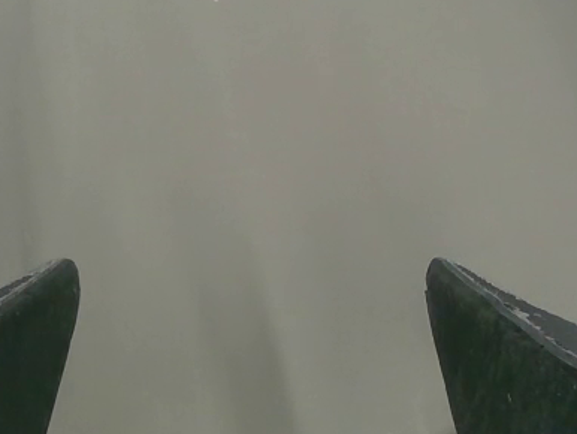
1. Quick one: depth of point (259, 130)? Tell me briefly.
The distance from the camera to point (259, 130) is 0.330 m.
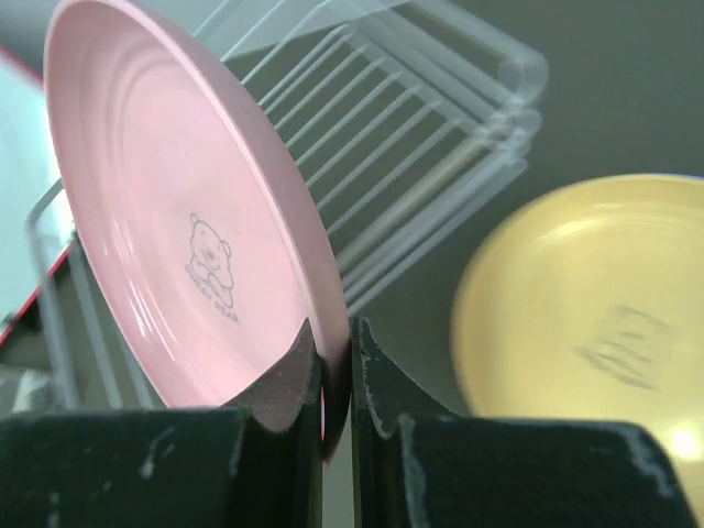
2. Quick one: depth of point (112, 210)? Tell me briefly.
The distance from the camera to point (112, 210) is 0.220 m.
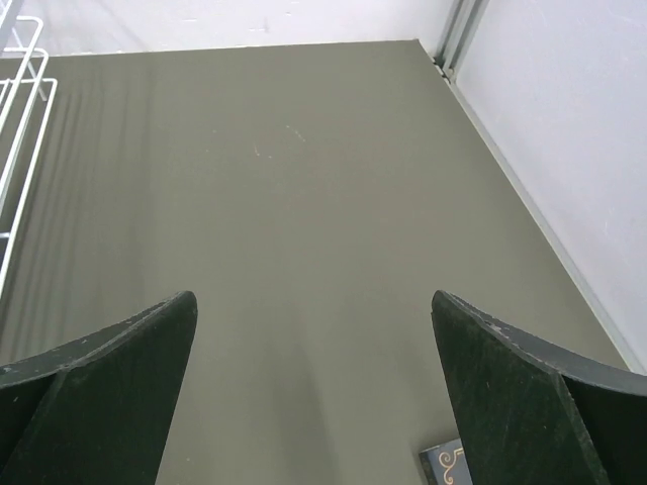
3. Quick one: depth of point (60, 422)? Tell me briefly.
The distance from the camera to point (60, 422) is 0.071 m.
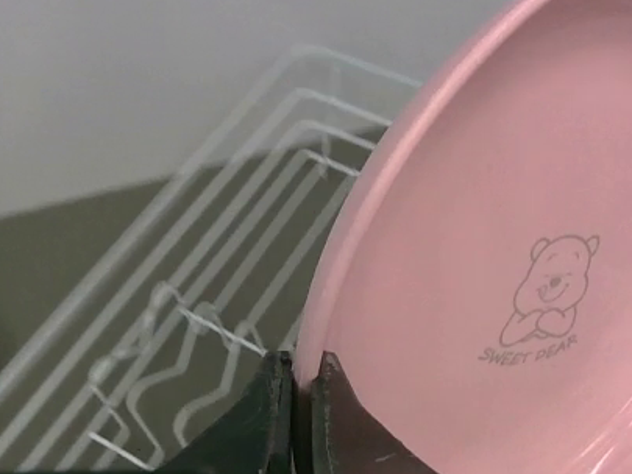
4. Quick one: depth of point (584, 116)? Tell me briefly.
The distance from the camera to point (584, 116) is 0.167 m.
